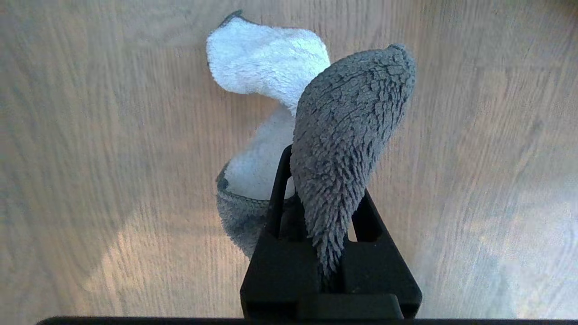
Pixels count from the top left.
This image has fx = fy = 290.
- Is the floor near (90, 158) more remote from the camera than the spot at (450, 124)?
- no
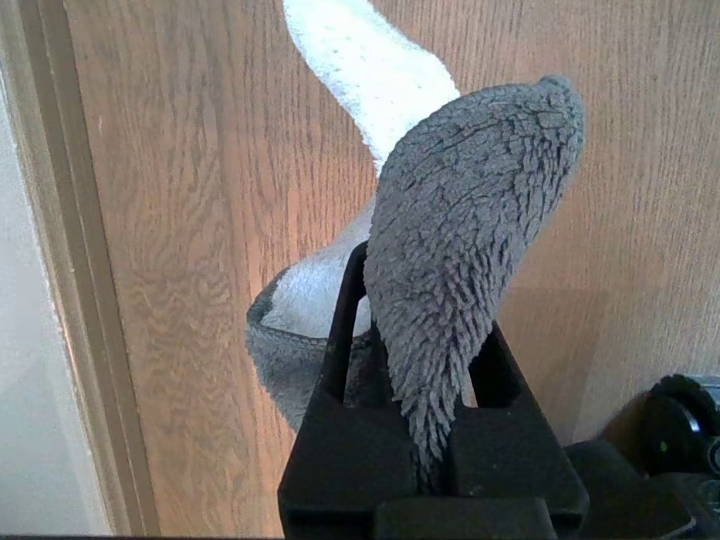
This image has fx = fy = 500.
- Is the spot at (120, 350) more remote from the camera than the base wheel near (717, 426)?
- yes
